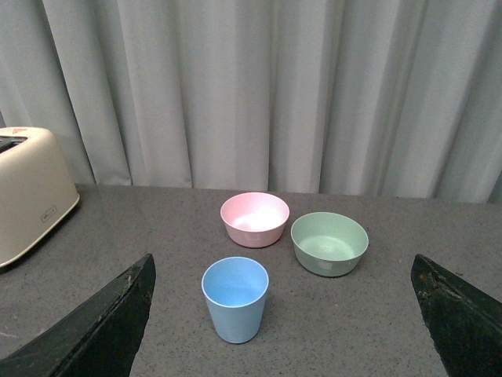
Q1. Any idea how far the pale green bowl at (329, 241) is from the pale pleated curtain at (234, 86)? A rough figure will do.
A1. about 325 millimetres

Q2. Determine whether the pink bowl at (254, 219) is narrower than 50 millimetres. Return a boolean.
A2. false

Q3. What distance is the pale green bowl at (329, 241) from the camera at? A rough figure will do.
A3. about 540 millimetres

